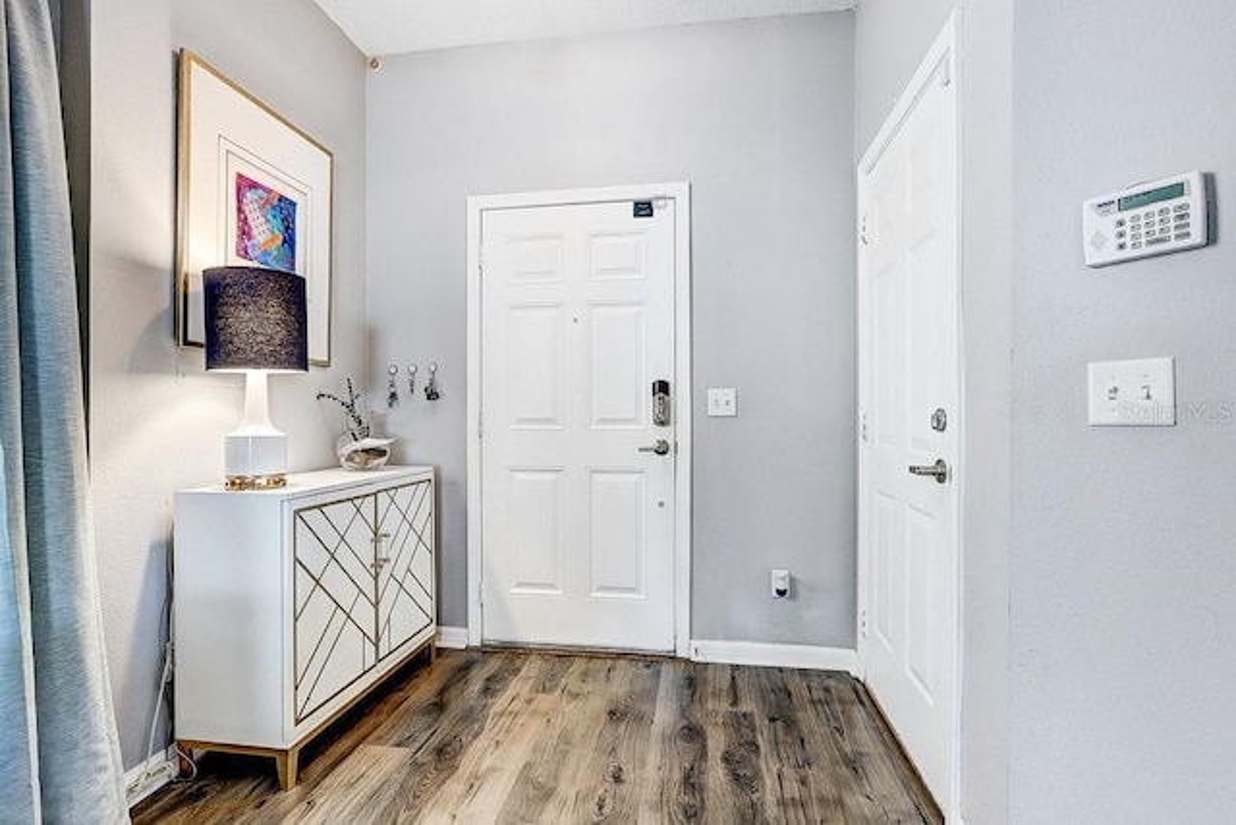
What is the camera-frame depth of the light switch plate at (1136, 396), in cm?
106.0
